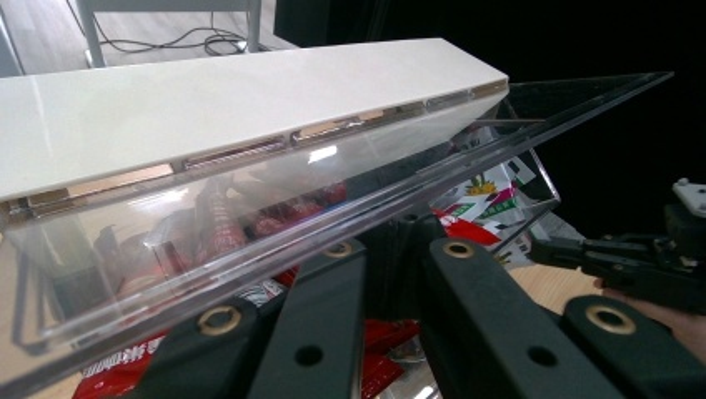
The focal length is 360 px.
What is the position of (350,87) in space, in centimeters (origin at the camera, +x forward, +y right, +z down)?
(18.6, -0.1, -5.8)

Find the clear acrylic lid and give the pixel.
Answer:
[275, 206]

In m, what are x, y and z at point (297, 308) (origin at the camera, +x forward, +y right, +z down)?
(0.061, -0.009, 0.018)

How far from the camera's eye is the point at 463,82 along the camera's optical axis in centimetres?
22.6

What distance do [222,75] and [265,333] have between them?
135mm

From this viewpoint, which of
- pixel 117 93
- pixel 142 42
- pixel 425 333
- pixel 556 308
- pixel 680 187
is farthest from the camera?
pixel 142 42

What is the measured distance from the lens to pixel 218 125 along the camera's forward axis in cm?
13.9

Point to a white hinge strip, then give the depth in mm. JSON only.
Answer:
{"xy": [208, 92], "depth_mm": 152}

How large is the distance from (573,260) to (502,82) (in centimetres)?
18.2

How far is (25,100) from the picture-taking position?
4.84 inches

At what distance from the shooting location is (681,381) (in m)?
0.045

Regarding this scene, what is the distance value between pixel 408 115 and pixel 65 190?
15.8 centimetres

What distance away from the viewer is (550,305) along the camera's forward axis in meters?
0.453

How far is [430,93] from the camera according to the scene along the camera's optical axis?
20.3cm

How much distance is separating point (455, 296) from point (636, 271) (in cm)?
31.3

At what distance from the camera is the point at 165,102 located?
0.462 feet

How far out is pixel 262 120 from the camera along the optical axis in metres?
0.148

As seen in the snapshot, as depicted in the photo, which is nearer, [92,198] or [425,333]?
[425,333]

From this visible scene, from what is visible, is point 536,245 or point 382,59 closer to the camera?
point 382,59
